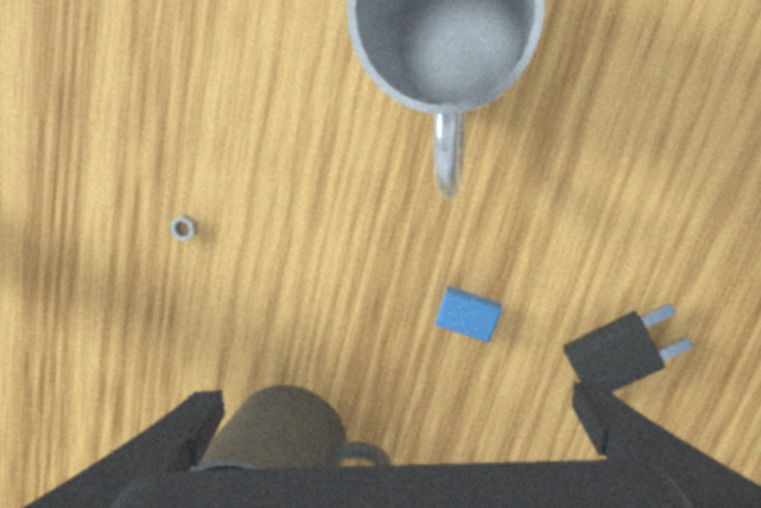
### Right or left: which way to slide the gripper toward the nut located at <179, 232>?
Left, no doubt.

### How far is the mug located at <446, 16> from the fingertips, broken down into sideways, up-down and forward-back?
The fingertips need to go 1.0 inches right, 4.4 inches up and 7.2 inches forward.

### Which way to the point at <152, 218> from the tool tip, left or right?
left

### How much further along its pointing direction must the tool tip go to reach the level of the block located at <468, 314>?
Estimated 6.5 inches.

### Along the line the hand is pointing, how far ahead of the fingertips does the charger located at <623, 350> lie?
Still 5.8 inches.

### What is the forward (approach-axis) distance from the jaw tips to the nut located at <179, 232>?
I'd say 8.0 inches.

### How far forward, along the gripper's axis, is the point at <630, 265> from the tips of the jaws?
I'd say 6.6 inches.

### How far forward of the tool tip is the point at <152, 218>, along the tool axis?
Estimated 8.2 inches.

